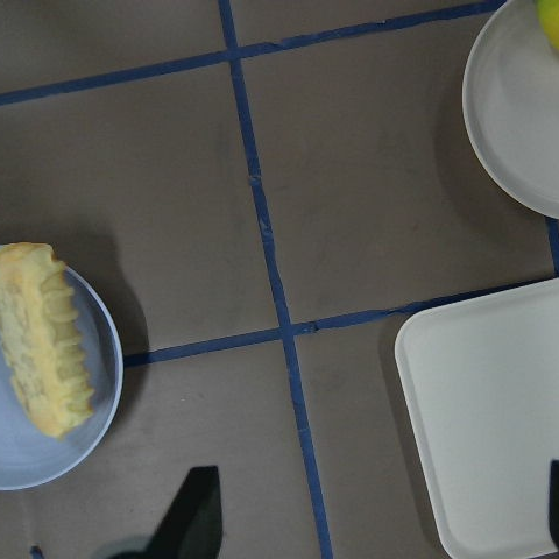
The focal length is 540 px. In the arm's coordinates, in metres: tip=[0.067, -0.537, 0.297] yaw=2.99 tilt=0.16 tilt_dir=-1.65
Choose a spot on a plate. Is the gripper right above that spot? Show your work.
Plate: at (8, 454)
Spot straight below the gripper: (362, 366)
Offset right in the picture ≈ -0.303 m
Offset up in the picture ≈ -0.069 m
Picture right, in the arm's axes = (cos(yaw), sin(yaw)) = (cos(2.99), sin(2.99)) = (-0.989, 0.151)
Picture up, in the arm's axes = (-sin(yaw), cos(yaw)) = (-0.151, -0.989)
Move = offset right × picture right + offset up × picture up = -0.303 × (-0.989, 0.151) + (-0.069) × (-0.151, -0.989) = (0.310, 0.022) m
Target = tip + move = (0.067, -0.537) + (0.310, 0.022) = (0.377, -0.515) m
Distance to move = √(0.310² + 0.022²) = 0.311 m
Lined up (within 0.02 m)? 0.311 ≥ 0.02, so no
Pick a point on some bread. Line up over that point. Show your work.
Bread: at (34, 315)
Spot straight below the gripper: (362, 366)
Offset right in the picture ≈ -0.241 m
Offset up in the picture ≈ 0.050 m
Picture right, in the arm's axes = (cos(yaw), sin(yaw)) = (cos(2.99), sin(2.99)) = (-0.989, 0.151)
Picture up, in the arm's axes = (-sin(yaw), cos(yaw)) = (-0.151, -0.989)
Move = offset right × picture right + offset up × picture up = -0.241 × (-0.989, 0.151) + 0.050 × (-0.151, -0.989) = (0.231, -0.086) m
Target = tip + move = (0.067, -0.537) + (0.231, -0.086) = (0.298, -0.623) m
Distance to move = √(0.231² + (-0.086)²) = 0.246 m
Lined up already (within 0.02 m)? 0.246 ≥ 0.02, so no
